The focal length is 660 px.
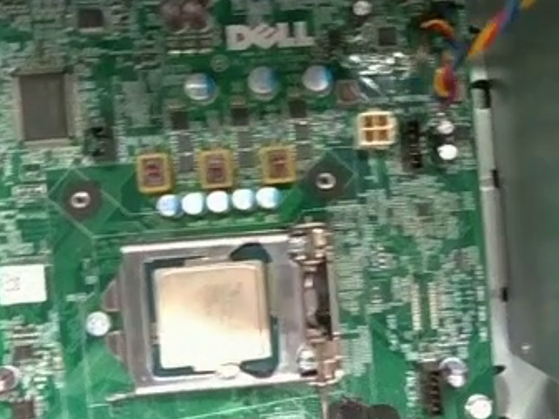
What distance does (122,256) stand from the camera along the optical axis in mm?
206

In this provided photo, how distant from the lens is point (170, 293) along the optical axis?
201 millimetres

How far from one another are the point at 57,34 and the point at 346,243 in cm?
10.9

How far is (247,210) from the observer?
20.6 centimetres

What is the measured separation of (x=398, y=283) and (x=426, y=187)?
3.2cm

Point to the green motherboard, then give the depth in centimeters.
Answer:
[59,168], 20.7 centimeters

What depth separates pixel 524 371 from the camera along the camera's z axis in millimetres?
217

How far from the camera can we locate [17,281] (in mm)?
206

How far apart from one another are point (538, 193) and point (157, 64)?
12.1 cm

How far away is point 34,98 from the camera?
206 mm

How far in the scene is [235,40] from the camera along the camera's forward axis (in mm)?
208

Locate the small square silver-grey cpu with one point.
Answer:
(207, 315)

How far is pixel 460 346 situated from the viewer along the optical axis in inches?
8.17

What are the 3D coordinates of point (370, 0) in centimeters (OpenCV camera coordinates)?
(2.9, -6.6, 20.8)

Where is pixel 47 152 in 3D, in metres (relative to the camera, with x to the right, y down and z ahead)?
(-0.070, -0.017, 0.207)

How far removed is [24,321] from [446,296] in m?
0.131
